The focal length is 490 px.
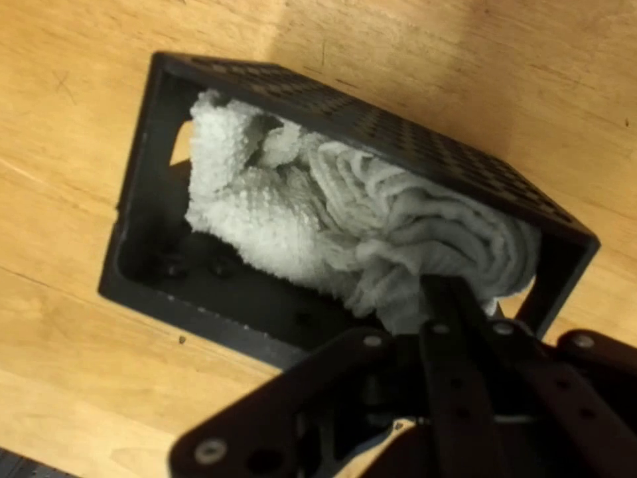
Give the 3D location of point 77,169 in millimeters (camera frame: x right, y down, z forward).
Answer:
(-141, -41, 299)

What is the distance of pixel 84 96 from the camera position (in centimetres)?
28.3

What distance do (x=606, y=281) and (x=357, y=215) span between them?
171 millimetres

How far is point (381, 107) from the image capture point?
25.7 centimetres

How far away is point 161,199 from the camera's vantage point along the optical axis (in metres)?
0.174

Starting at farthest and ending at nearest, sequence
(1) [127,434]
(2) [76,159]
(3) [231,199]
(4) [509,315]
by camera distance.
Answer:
(1) [127,434], (2) [76,159], (4) [509,315], (3) [231,199]

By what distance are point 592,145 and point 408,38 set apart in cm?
11.1

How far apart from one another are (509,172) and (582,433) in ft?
0.521

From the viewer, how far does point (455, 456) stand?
73mm

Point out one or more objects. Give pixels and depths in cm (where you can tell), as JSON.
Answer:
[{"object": "cloth", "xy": [275, 219], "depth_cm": 19.0}, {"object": "box", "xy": [415, 142]}]

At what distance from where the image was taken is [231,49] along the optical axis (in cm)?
26.1

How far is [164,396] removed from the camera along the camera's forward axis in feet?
1.136

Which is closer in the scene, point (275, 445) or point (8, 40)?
point (275, 445)

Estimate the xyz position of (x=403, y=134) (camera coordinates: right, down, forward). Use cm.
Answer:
(3.5, -4.3, 19.6)

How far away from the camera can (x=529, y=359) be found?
0.104m

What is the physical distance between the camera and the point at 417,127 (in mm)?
237

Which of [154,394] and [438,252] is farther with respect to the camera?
[154,394]

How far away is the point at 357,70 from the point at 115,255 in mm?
156
